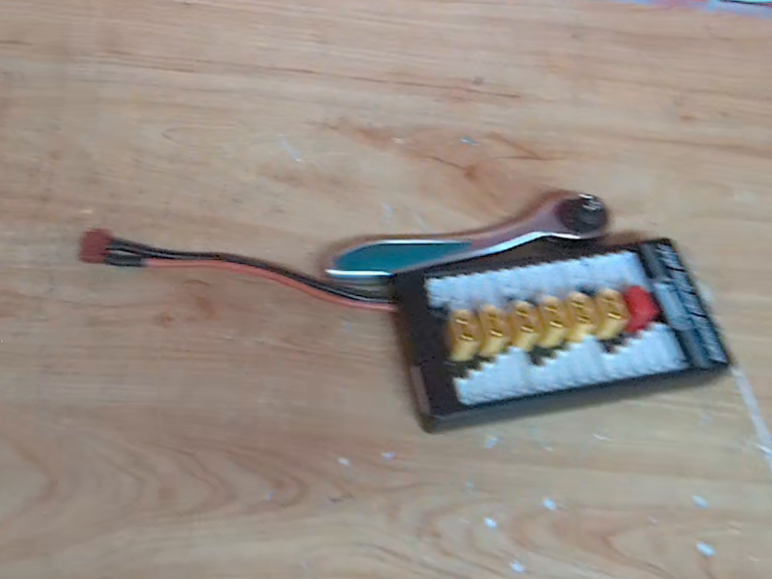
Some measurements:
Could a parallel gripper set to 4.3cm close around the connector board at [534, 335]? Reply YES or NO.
NO
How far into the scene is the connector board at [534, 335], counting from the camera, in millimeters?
295mm
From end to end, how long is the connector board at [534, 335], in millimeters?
141mm
